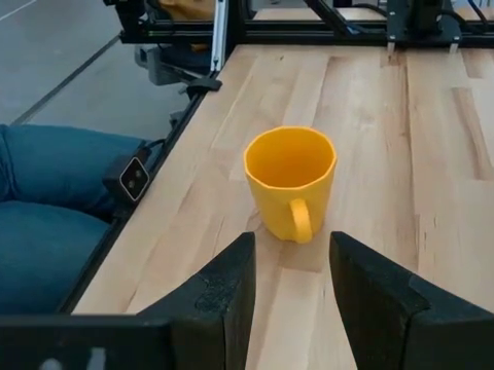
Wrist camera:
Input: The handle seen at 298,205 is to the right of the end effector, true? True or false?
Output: True.
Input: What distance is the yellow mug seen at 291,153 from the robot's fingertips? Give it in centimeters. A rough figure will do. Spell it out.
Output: Twenty-six centimetres.
